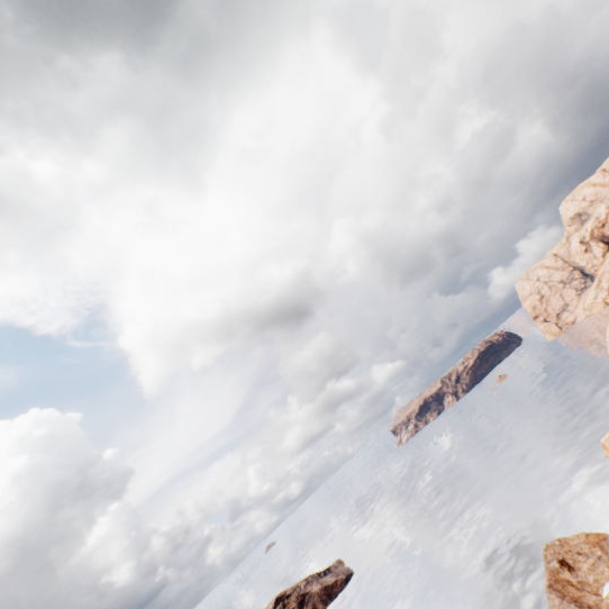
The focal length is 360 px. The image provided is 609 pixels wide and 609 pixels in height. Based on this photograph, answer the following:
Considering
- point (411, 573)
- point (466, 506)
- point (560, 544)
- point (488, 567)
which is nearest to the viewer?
point (560, 544)

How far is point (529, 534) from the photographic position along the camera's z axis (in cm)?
5323

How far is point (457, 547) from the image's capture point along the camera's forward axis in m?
65.9

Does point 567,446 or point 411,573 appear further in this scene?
point 411,573

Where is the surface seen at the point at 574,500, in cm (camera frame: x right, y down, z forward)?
(3992, 2910, 5192)

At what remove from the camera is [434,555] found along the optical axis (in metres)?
70.3

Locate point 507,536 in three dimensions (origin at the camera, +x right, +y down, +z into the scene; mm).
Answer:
(33015, 37894, 57091)

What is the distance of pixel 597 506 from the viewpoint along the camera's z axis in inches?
1869

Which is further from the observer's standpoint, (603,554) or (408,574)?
(408,574)

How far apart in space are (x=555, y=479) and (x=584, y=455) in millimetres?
6260

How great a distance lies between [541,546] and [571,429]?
104 feet

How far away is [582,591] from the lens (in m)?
37.2

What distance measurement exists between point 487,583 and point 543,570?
9.74 metres

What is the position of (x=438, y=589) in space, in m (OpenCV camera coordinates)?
(22.74, 48.28, 59.15)

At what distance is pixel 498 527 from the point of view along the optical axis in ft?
201

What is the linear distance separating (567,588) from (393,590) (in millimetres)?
43669

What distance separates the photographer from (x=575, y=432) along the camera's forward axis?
69156 millimetres

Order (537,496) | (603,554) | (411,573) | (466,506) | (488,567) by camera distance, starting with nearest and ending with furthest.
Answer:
(603,554) → (488,567) → (537,496) → (411,573) → (466,506)

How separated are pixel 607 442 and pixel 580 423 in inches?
2674

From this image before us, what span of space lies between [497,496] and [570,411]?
26.0 meters

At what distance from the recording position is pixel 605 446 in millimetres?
18716

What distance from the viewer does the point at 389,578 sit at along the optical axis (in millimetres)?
77154

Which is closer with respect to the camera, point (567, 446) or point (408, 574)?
point (567, 446)
